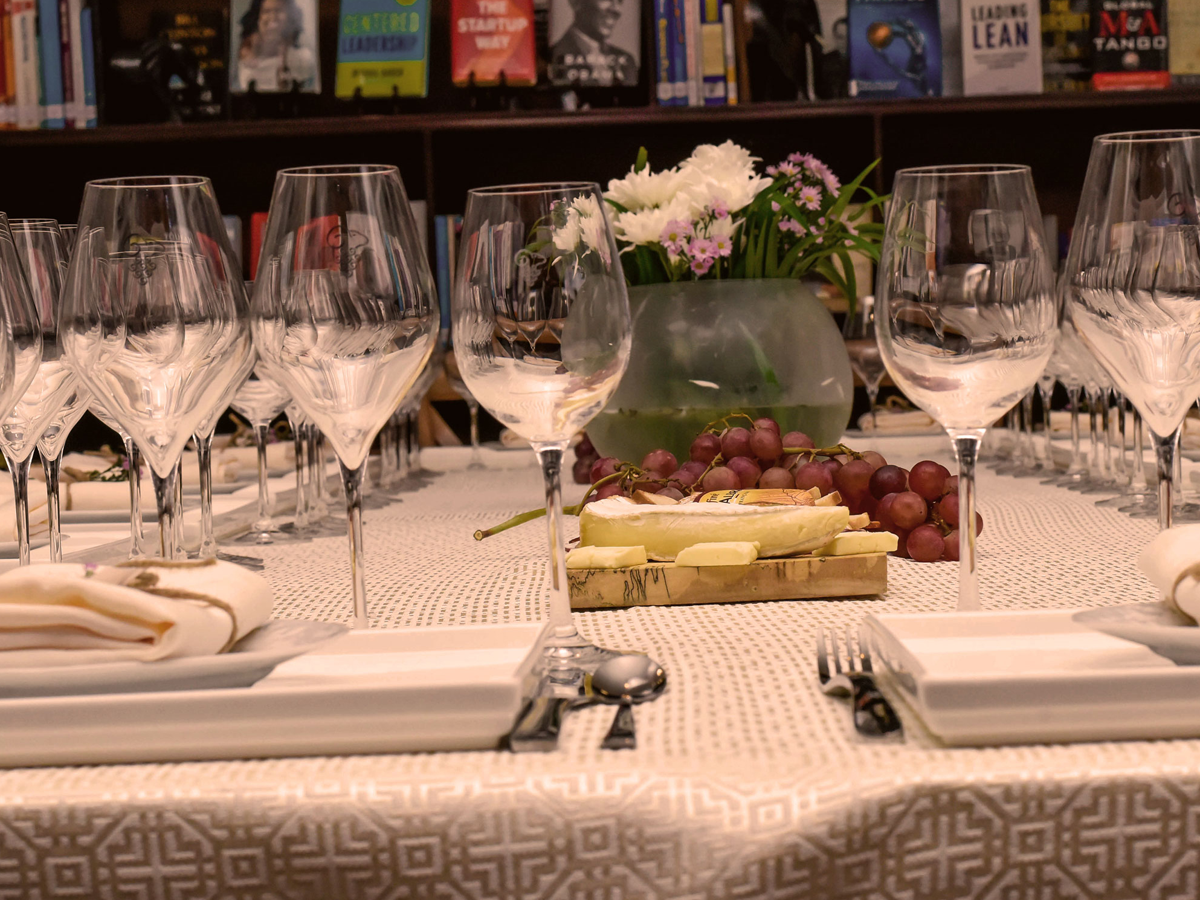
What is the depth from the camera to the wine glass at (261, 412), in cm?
131.9
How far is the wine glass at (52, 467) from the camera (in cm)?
106.2
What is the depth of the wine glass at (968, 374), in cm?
68.5
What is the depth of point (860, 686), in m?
0.578
